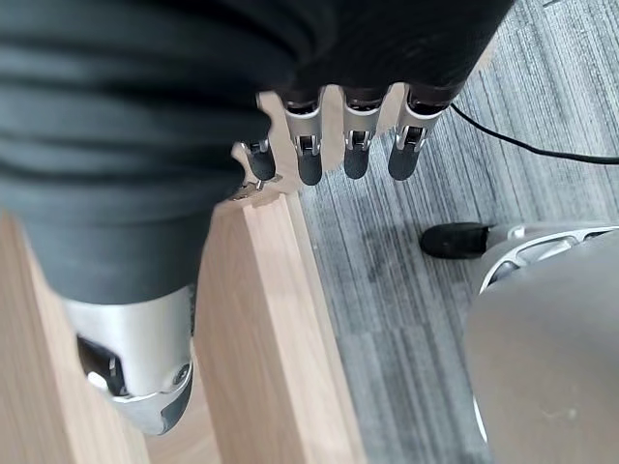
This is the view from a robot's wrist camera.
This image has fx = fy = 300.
**Question:** Report the depth value at the surface at <21, 351>. In cm, please. Roughly is fine.
**Answer:** Close to 40 centimeters.

**Question:** I want to know how far the surface at <511, 175> is from the camera. In cm, please. Roughly is fine.
**Answer:** 54 centimeters, roughly.

**Question:** How much distance separates the camera from the surface at <277, 352> (cm)? Roughly is fine.
**Answer:** 68 centimeters, roughly.

**Question:** which of the surface at <538, 440> and the surface at <261, 252> does the camera see from farther away
**Answer:** It would be the surface at <261, 252>.

**Question:** What distance is the surface at <297, 278> from the camera at (cm)? Roughly is fine.
**Answer:** Close to 65 centimeters.

